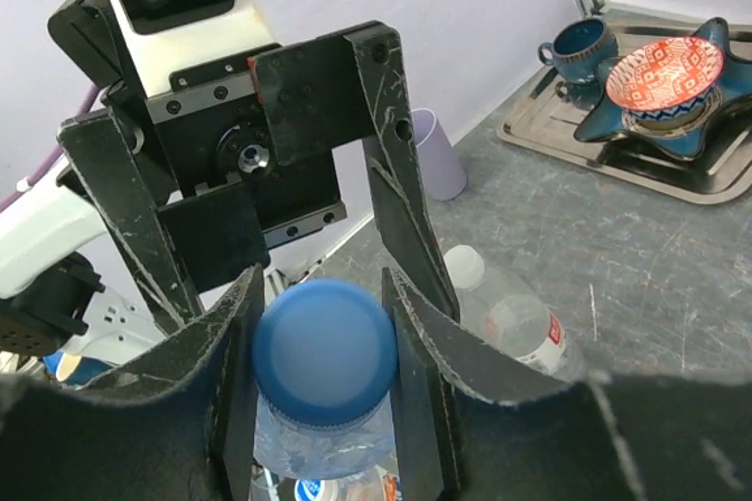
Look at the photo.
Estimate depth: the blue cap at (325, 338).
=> Estimated at 11.1 cm.
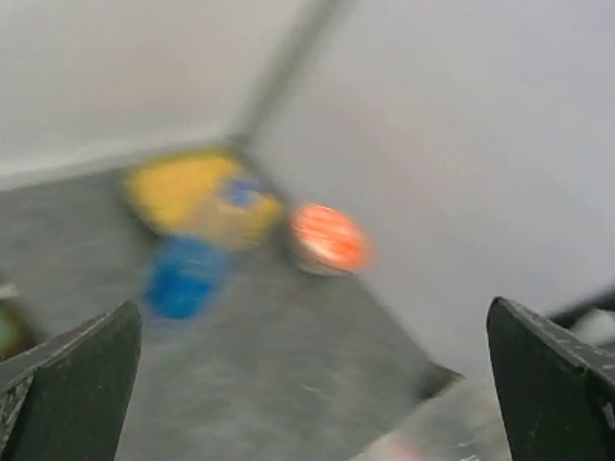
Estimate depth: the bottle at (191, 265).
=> Estimated at 58.2 cm.
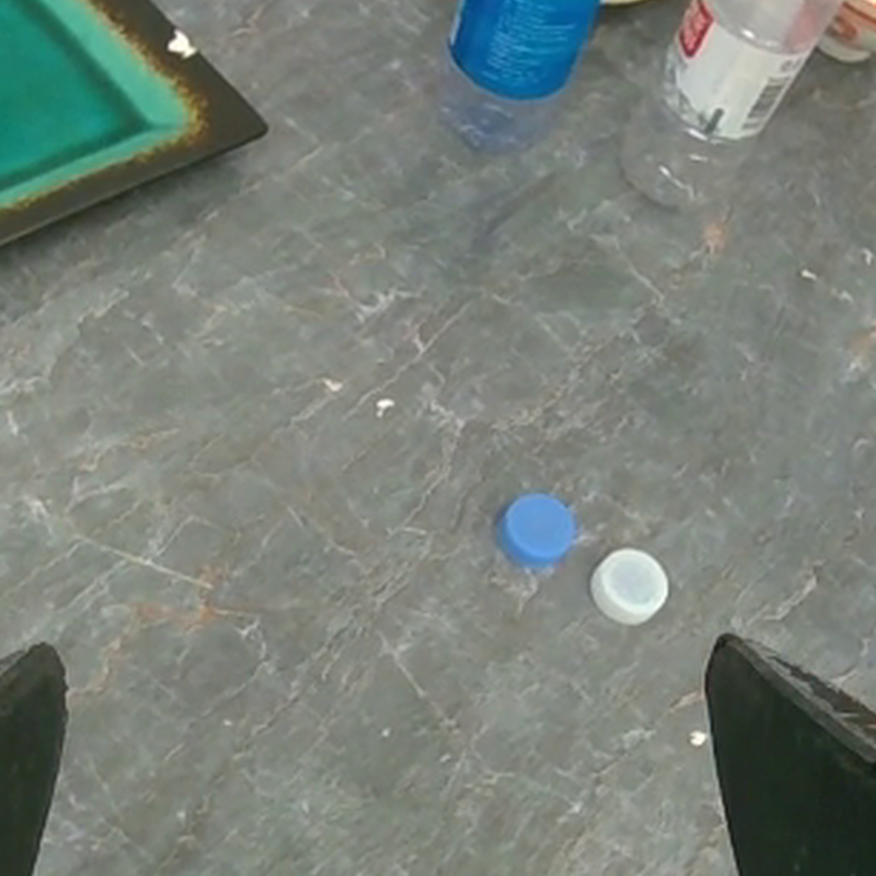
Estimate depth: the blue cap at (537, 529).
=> Estimated at 49.5 cm.
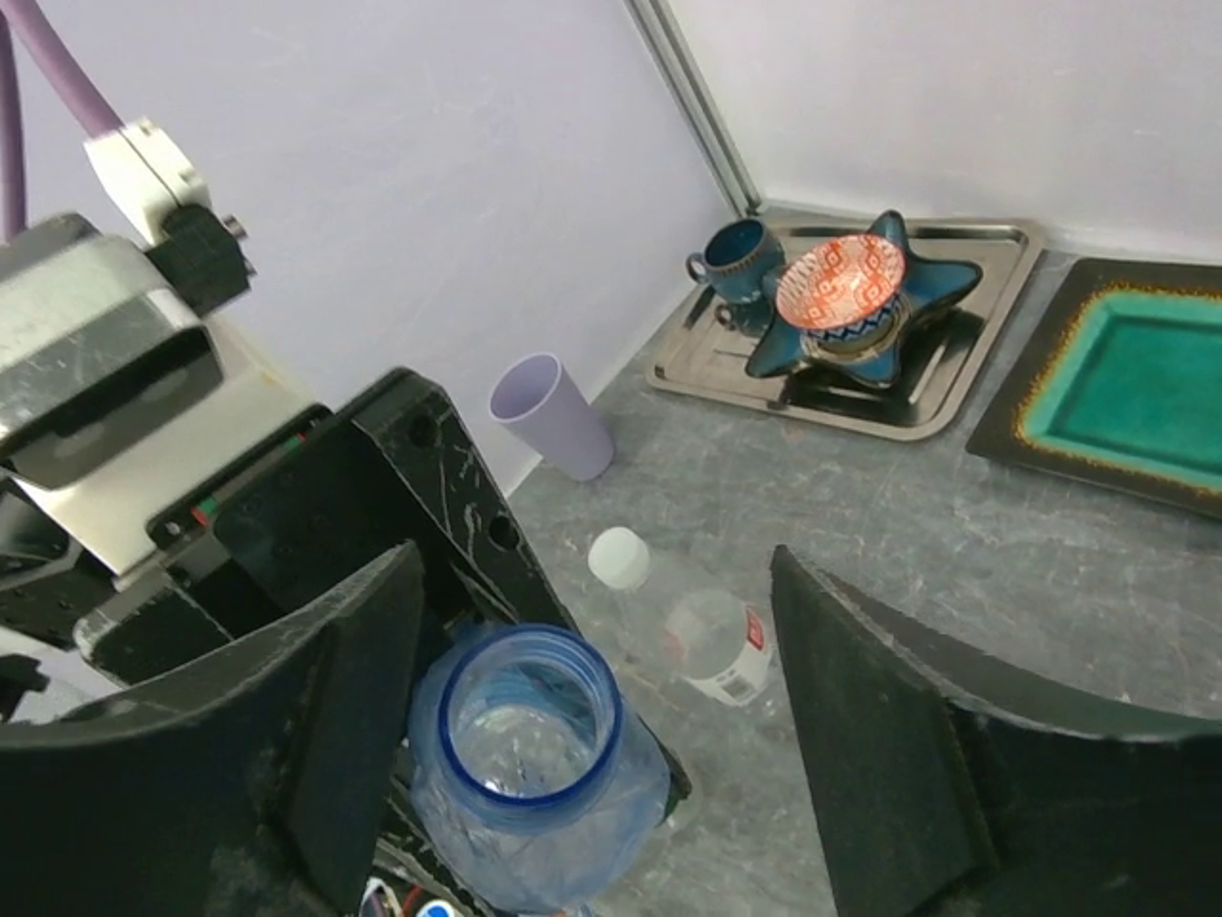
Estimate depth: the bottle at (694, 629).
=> Estimated at 45.8 cm.
